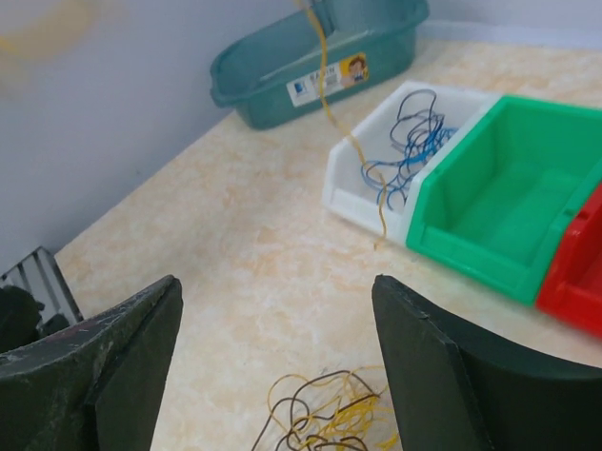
In order to be centred horizontally, the green plastic bin at [507, 189] would have to be shifted to the left.
Horizontal side of the fingertips where the shallow white plastic bin at [465, 104] appears: right
Toward the shallow white plastic bin at [465, 104], the green plastic bin at [507, 189] must move in the image in this vertical direction: up.
